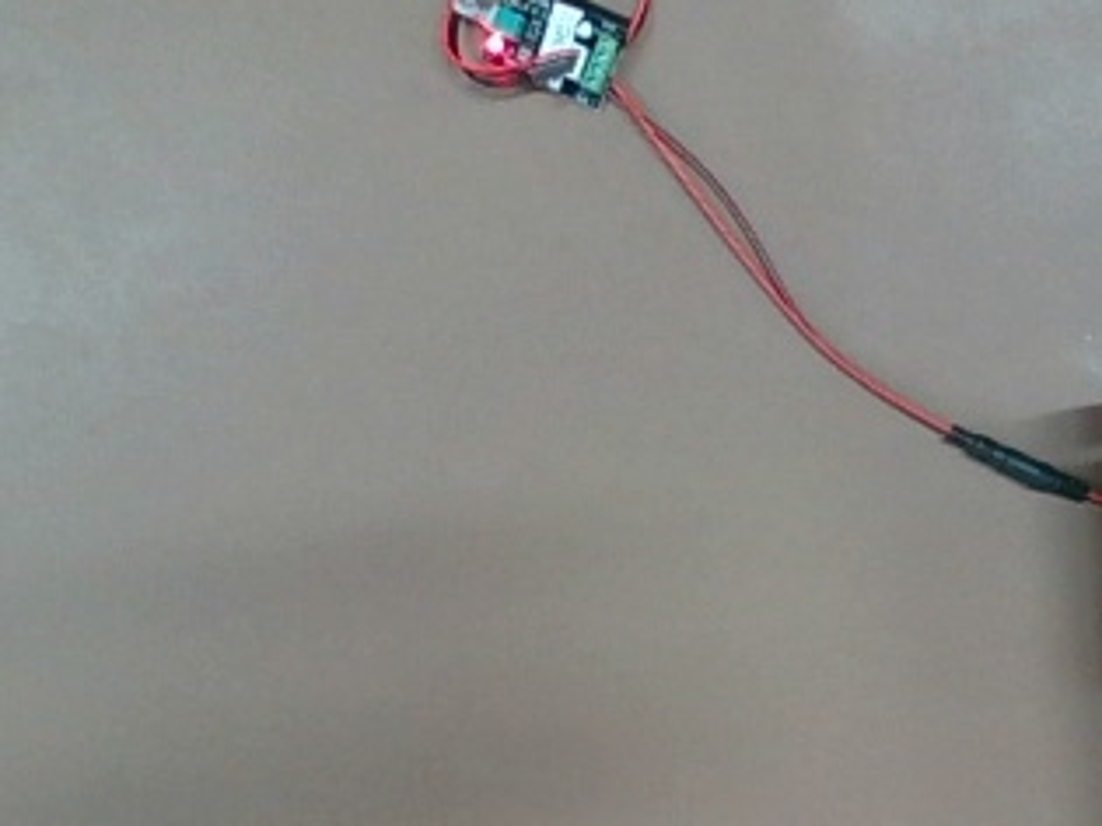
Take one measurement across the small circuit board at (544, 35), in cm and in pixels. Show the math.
True size: about 5.2 cm
Edge pixels: (488, 11), (613, 65)
Size in pixels = sqrt((613 - 488)^2 + (65 - 11)^2) = 136 px
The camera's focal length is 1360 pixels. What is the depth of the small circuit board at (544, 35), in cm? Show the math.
Depth = focal length * true size / size in pixels = 1360 * 5.2 / 136 = 52.0 cm
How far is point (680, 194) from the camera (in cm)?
53.1
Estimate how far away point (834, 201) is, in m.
0.53
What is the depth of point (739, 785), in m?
0.58
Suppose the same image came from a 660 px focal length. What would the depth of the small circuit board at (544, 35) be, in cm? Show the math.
Depth = focal length * true size / size in pixels = 660 * 5.2 / 136 = 25.2 cm
